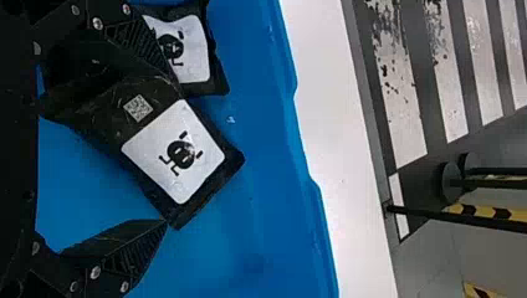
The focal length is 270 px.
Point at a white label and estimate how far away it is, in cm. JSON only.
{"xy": [139, 108], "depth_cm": 18.0}
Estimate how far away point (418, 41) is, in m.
1.946
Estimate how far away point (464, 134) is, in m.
2.274
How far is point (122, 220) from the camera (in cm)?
21.4
